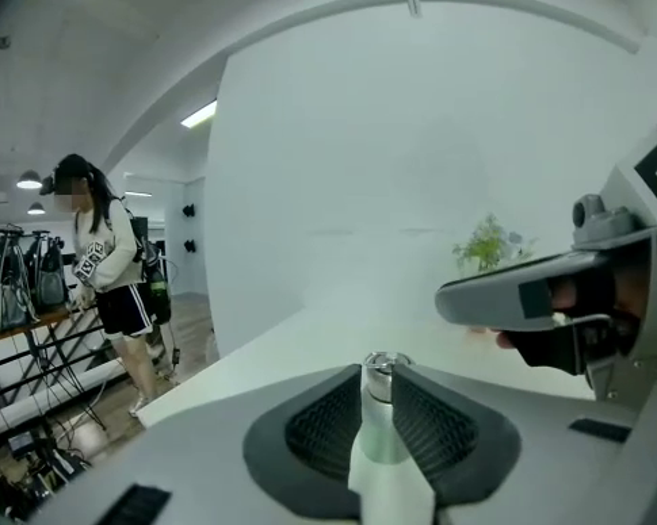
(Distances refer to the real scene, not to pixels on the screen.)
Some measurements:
line length the point at 396,209 to the point at 190,223 = 491.5 centimetres
measured depth of the point at 392,229 = 63.1 centimetres
the point at 558,219 range from camera = 39.5 centimetres
the point at 462,123 depth (from camera) = 49.8 centimetres
sensor-to-point at 212,165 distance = 95.4 centimetres
estimated depth of the point at 396,209 = 61.9 centimetres
